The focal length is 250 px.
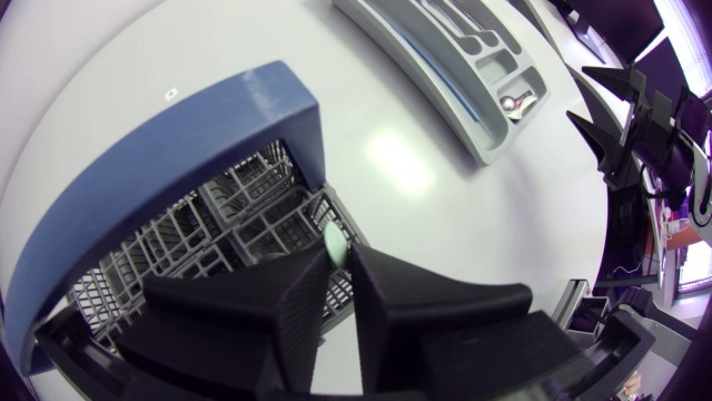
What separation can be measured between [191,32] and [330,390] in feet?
1.68

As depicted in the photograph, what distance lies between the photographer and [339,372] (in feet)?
0.69

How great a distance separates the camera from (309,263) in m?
0.07

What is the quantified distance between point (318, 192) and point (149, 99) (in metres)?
0.30

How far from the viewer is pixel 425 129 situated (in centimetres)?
29.6

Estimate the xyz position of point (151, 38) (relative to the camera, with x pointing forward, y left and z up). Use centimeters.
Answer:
(27.4, 32.2, 23.7)

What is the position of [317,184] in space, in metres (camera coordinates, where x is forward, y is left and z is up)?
(0.124, 0.014, -0.001)

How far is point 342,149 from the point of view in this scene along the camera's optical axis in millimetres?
272

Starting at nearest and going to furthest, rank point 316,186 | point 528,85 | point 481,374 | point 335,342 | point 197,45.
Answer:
point 481,374 → point 316,186 → point 335,342 → point 197,45 → point 528,85

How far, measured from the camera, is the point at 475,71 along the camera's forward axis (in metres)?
0.28

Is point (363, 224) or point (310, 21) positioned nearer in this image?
point (363, 224)

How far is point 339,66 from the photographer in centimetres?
30.2

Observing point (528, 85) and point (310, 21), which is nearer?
point (310, 21)

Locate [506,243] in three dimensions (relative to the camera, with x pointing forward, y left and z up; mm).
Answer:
(277, -212, -81)

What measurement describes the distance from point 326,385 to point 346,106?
1.043 ft

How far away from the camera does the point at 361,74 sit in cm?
30.3

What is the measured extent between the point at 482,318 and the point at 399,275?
0.03 m

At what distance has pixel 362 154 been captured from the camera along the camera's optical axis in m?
0.28

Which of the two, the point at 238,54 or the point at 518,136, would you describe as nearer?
the point at 238,54

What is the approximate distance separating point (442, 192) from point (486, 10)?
0.38 metres

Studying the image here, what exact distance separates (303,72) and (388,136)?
13.2 cm

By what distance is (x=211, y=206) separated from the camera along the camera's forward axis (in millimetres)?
119

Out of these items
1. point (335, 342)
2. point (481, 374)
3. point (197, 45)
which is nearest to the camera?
point (481, 374)
